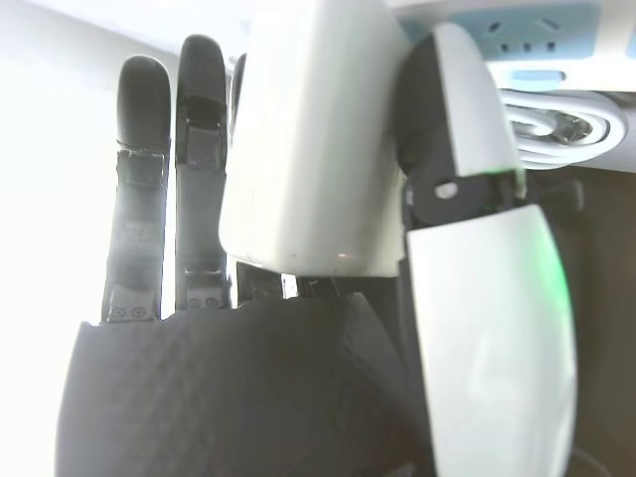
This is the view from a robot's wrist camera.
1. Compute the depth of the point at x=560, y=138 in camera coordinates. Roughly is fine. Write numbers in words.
Eight inches
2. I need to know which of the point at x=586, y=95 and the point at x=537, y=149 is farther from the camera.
The point at x=537, y=149
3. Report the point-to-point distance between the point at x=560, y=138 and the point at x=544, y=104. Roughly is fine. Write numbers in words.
Two inches
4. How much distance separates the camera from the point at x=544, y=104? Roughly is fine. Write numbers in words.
Seven inches
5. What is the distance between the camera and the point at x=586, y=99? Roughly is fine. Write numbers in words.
Seven inches
